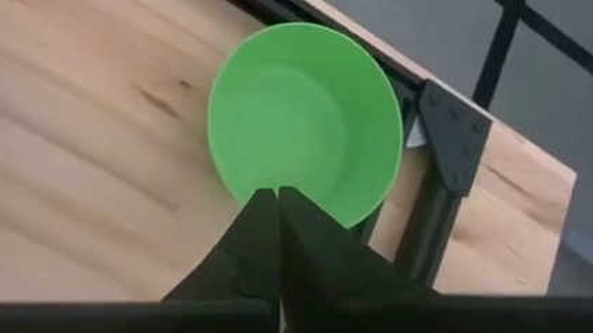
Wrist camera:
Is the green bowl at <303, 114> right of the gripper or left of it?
Right

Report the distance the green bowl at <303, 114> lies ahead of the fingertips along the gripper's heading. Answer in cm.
18.3 cm

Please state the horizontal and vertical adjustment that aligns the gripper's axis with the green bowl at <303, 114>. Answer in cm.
3.4 cm right / 3.8 cm down

